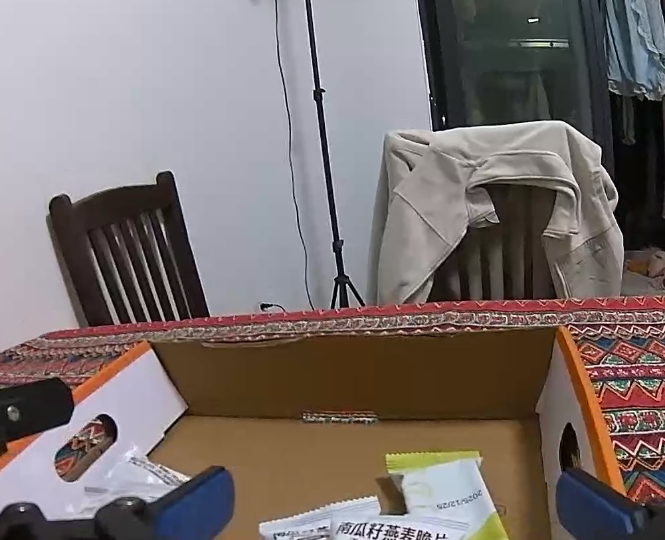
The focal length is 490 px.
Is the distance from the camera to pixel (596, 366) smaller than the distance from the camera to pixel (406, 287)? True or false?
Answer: true
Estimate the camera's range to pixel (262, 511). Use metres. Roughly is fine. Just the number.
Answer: 0.27
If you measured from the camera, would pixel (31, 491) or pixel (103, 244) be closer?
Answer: pixel (31, 491)
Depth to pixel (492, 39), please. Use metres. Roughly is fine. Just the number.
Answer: 1.75
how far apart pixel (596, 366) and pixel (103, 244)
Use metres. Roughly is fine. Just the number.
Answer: 0.91
